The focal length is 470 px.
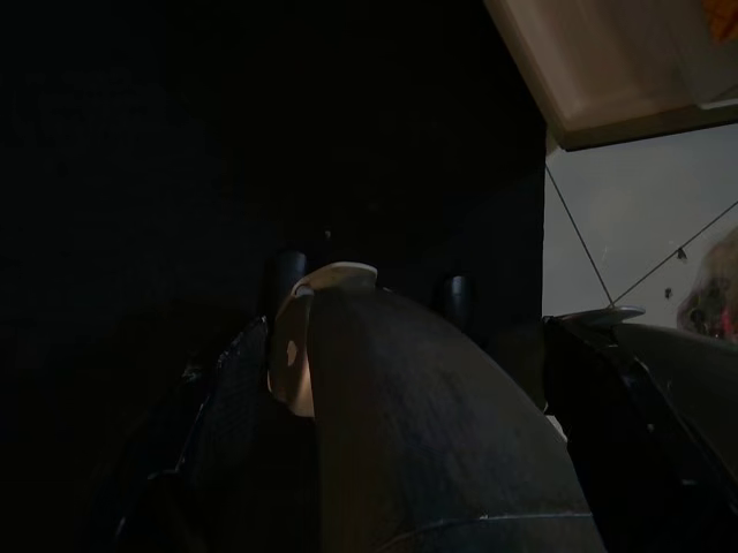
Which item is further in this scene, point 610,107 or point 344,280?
point 610,107

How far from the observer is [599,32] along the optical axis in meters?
0.49

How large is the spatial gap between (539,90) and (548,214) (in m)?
0.21

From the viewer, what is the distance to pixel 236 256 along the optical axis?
0.60 m

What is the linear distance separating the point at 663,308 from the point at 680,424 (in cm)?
92.1

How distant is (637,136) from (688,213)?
43.4 cm

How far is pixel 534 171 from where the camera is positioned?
71.9 cm

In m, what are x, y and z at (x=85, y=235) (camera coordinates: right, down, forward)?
(-0.342, -0.047, 0.549)

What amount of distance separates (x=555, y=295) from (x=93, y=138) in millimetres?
686

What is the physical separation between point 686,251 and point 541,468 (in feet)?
3.07

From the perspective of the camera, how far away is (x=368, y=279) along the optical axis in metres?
0.31

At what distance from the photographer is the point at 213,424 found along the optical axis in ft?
0.26

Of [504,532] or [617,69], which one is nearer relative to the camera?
[504,532]

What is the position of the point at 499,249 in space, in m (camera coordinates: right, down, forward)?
(0.188, -0.040, 0.710)

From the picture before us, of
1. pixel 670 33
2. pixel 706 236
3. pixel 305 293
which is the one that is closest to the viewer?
pixel 305 293

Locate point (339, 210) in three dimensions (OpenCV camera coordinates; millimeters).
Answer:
(-48, -88, 632)

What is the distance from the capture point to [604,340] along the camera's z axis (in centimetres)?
9.1

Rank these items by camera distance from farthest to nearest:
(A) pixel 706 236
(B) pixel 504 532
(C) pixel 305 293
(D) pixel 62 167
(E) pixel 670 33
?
(A) pixel 706 236, (D) pixel 62 167, (E) pixel 670 33, (C) pixel 305 293, (B) pixel 504 532

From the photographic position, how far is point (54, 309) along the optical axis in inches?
21.50

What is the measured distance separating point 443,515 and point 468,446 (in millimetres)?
17

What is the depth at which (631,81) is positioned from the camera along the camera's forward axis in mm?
494

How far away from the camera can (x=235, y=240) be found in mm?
597
